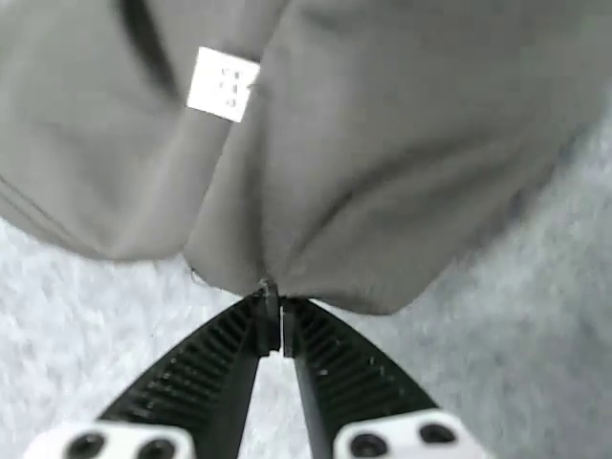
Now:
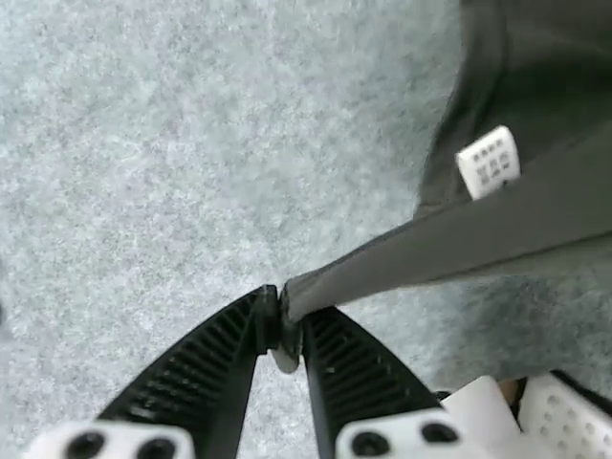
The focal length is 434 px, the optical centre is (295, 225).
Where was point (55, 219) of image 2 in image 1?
out of view
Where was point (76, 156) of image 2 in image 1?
out of view
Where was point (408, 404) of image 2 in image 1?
on the gripper
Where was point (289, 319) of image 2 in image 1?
moved
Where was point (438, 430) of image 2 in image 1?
on the gripper
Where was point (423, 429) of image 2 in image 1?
on the gripper
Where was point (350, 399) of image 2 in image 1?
on the gripper
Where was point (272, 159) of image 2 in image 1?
hidden
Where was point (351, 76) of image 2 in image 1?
[179, 333]
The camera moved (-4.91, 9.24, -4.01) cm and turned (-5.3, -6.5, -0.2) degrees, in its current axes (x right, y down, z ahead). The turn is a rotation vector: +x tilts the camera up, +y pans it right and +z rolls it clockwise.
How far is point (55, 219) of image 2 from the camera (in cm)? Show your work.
Match in image 1: out of view, so can't triangulate
Depth ≈ 25.0 cm
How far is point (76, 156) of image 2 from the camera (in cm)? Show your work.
Match in image 1: out of view, so can't triangulate
Depth ≈ 23.9 cm
